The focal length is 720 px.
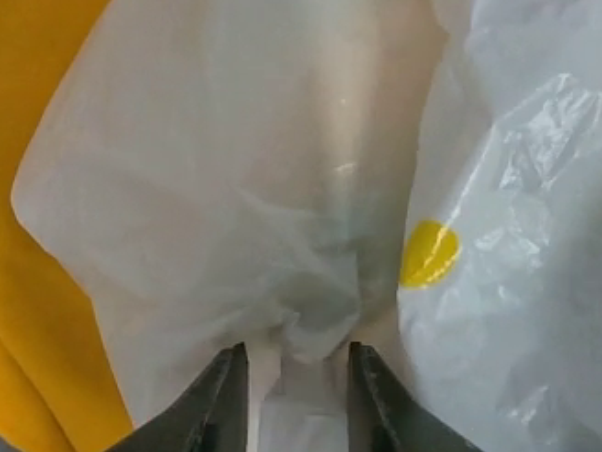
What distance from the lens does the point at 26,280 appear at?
0.582ft

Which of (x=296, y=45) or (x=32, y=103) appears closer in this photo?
(x=296, y=45)

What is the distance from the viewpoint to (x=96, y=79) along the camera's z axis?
148 millimetres

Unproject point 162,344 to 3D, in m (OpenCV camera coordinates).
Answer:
(-0.031, 0.026, 0.158)

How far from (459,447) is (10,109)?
11.9cm

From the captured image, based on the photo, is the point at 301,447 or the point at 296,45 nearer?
the point at 296,45

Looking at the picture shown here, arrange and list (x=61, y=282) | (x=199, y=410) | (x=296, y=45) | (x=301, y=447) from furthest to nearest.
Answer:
(x=61, y=282), (x=301, y=447), (x=296, y=45), (x=199, y=410)

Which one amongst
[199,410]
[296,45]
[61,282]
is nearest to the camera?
[199,410]

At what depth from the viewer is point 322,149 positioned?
0.465 ft

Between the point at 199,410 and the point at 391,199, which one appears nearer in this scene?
the point at 199,410

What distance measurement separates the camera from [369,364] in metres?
0.13

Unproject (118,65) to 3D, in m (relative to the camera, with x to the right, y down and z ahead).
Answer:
(-0.037, -0.032, 0.146)

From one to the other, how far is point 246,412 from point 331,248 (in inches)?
1.47

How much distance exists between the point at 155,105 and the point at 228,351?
0.165 feet

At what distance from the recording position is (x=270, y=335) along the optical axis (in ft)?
0.51

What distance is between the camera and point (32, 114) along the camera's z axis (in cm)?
16.1

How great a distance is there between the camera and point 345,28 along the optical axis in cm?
13.8

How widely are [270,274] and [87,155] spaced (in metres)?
0.04

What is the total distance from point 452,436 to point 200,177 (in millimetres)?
73

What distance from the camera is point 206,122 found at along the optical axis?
0.463 feet

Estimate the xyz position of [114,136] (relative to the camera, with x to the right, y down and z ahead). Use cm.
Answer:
(-3.7, -1.8, 14.6)

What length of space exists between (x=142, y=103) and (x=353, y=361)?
0.07 metres

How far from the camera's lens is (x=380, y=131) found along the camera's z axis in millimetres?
143
